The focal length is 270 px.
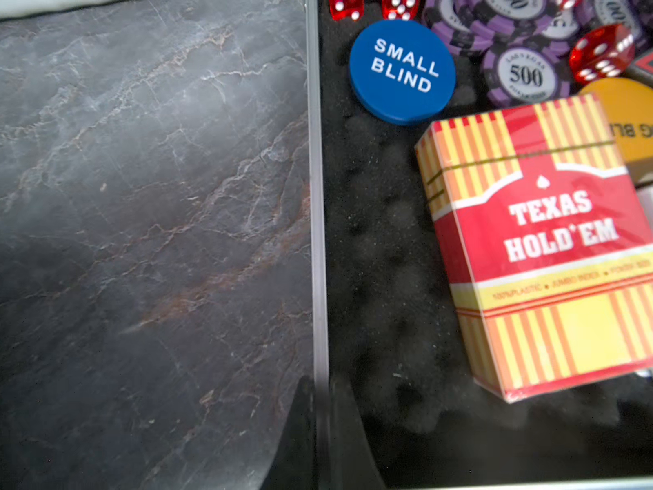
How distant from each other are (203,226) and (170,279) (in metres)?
0.026

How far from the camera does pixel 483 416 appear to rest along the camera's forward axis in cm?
10.8

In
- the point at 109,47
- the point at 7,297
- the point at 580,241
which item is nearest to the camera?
the point at 580,241

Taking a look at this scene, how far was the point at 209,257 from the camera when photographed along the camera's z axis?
123mm

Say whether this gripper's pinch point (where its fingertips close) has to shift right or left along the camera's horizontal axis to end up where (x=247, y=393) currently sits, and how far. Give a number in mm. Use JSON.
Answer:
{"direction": "left", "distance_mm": 31}

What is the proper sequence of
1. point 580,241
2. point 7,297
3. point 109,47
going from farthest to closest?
point 109,47 → point 7,297 → point 580,241

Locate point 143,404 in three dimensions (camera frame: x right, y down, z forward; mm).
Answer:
(-76, 62, 113)

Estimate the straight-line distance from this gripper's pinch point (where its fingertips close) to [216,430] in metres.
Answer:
0.051

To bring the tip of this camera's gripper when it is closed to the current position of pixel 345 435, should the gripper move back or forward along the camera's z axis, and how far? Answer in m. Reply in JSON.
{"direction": "back", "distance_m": 0.028}

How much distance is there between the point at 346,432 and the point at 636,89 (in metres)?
0.176

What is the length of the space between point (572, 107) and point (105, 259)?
0.200 metres

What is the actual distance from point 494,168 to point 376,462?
4.40 inches

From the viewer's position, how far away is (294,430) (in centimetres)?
7.0

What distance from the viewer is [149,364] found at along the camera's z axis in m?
0.115

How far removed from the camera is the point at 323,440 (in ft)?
0.274

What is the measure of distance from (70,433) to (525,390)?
171mm

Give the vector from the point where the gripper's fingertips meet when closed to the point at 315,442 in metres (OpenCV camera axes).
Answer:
(-0.001, 0.003, -0.020)

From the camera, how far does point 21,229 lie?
0.121 metres

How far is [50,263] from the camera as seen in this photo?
4.71 inches

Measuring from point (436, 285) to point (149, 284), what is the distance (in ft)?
0.405

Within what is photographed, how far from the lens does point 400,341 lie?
0.361 ft

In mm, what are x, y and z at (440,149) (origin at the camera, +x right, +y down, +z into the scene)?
(42, -33, 102)

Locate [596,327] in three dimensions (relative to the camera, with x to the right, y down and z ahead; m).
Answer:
(0.089, 0.025, 0.093)

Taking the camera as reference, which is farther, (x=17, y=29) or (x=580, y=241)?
(x=17, y=29)

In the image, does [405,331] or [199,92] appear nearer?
[405,331]

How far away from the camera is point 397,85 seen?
0.118 metres

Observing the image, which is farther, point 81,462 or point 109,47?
point 109,47
